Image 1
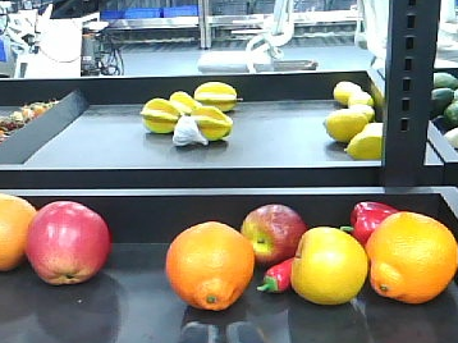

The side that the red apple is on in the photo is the left.
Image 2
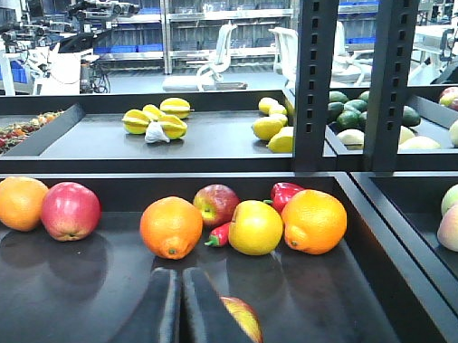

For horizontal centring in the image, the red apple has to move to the right.
